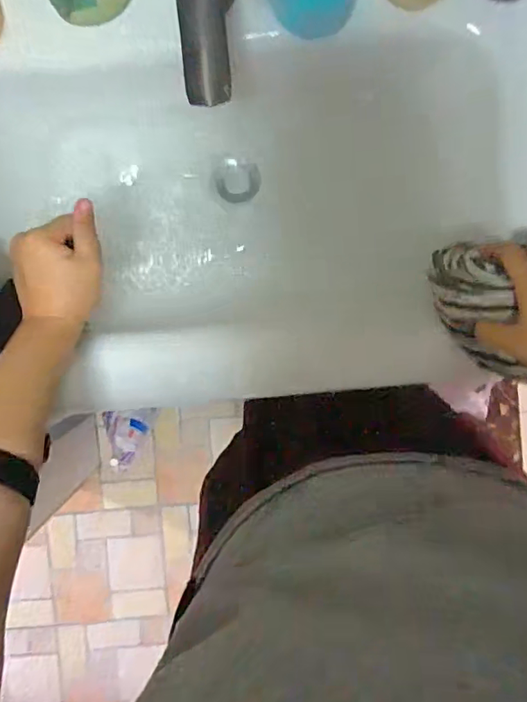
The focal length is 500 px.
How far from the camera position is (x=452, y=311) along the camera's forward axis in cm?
46.9

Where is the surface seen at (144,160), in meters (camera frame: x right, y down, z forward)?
(-0.142, -0.230, 0.584)

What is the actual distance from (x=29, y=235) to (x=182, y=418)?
1.015m

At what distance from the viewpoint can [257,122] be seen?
22.61 inches

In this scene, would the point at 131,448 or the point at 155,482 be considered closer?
the point at 131,448

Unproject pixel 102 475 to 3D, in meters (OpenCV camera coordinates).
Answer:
(-0.431, 0.327, 1.401)

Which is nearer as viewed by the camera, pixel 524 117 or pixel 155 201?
pixel 524 117

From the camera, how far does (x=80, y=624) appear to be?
1.455 metres

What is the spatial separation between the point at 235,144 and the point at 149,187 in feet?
0.380

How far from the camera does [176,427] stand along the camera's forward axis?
1.385m

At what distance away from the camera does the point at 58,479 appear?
4.407 ft

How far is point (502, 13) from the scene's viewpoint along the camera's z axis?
1.473ft

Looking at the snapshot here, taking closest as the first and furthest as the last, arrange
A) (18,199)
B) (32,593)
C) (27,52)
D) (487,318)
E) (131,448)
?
(487,318)
(27,52)
(18,199)
(131,448)
(32,593)

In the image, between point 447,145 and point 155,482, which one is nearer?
point 447,145

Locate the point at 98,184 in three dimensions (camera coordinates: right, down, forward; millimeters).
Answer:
(-197, -201, 587)

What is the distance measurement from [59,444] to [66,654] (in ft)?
1.925

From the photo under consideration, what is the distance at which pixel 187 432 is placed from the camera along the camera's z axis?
1393 millimetres

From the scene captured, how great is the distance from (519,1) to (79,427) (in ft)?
4.219

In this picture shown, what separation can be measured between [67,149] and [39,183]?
5.2 cm

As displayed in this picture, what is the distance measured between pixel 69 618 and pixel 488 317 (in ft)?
4.755

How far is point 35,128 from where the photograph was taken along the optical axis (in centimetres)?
55.2

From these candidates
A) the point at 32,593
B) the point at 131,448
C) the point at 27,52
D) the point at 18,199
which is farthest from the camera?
the point at 32,593

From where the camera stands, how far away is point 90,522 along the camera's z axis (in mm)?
1433
